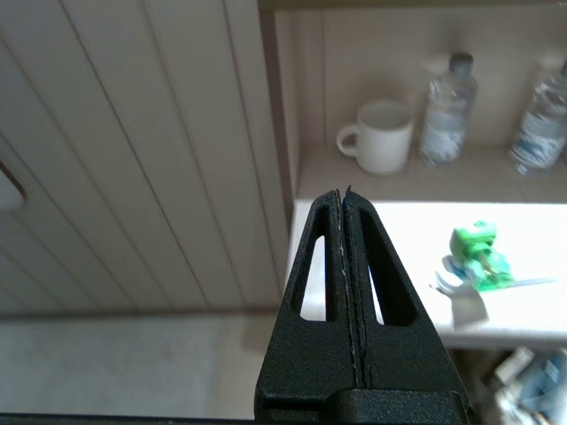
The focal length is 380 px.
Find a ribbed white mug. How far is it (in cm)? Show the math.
Pixel: (384, 124)
Edge pixels: (359, 164), (405, 105)
Apparent span = √((405 - 359)² + (164 - 105)²) = 75 px
Physical span ≈ 12.2 cm
Distance = focal length × physical span / apparent span = 380 × 12.2 / 75 = 61.8 cm
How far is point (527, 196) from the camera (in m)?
0.609
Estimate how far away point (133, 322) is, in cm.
130.7
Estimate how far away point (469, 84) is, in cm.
55.9
